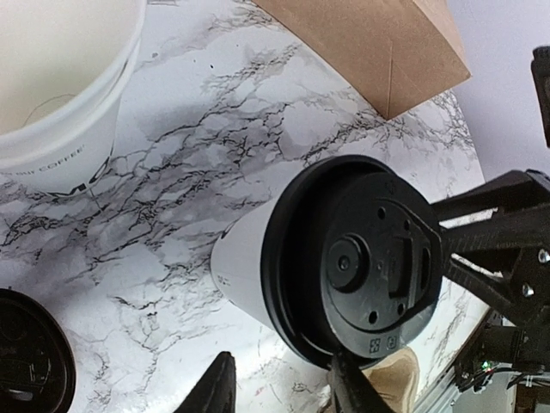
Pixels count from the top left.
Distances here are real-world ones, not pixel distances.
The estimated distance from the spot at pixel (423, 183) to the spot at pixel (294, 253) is 11.9 inches.
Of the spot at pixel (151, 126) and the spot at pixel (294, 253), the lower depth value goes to the spot at pixel (294, 253).
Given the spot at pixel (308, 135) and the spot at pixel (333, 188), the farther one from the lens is the spot at pixel (308, 135).
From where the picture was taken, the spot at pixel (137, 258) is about 6.7 inches away.
